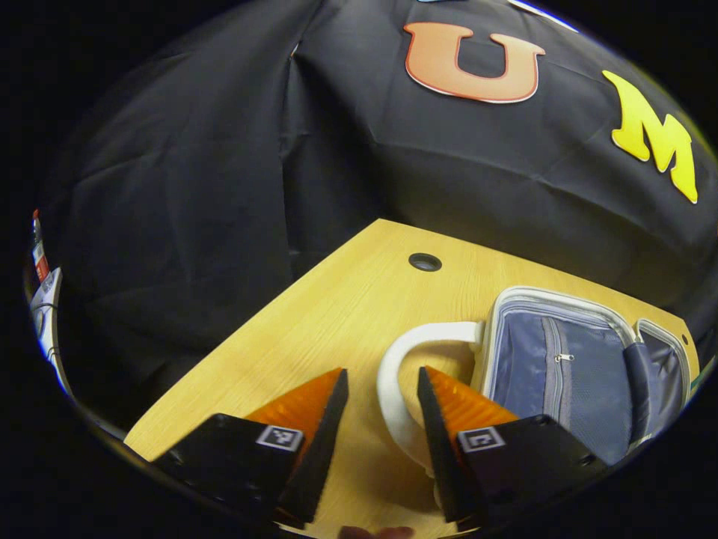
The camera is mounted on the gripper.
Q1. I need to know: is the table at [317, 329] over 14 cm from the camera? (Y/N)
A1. Y

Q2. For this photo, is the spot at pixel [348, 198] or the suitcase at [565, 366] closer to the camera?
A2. the suitcase at [565, 366]

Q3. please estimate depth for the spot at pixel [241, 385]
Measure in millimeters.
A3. 139 mm

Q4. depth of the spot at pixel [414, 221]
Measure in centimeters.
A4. 44.8 cm

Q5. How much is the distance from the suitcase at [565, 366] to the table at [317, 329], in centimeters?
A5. 21.0 cm

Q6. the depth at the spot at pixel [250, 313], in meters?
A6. 0.495 m

